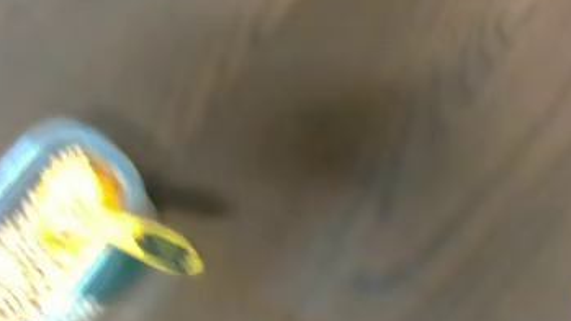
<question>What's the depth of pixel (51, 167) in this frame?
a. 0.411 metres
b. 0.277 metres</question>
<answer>a. 0.411 metres</answer>
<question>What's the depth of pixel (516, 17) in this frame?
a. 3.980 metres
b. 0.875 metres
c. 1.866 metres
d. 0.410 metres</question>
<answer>d. 0.410 metres</answer>
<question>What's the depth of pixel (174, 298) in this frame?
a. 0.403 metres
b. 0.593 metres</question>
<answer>a. 0.403 metres</answer>
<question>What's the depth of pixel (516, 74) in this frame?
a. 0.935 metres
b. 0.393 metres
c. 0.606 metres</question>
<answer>b. 0.393 metres</answer>
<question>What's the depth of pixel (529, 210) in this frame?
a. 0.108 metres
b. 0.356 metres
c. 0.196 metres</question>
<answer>b. 0.356 metres</answer>
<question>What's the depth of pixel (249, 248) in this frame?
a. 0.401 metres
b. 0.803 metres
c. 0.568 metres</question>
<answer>a. 0.401 metres</answer>
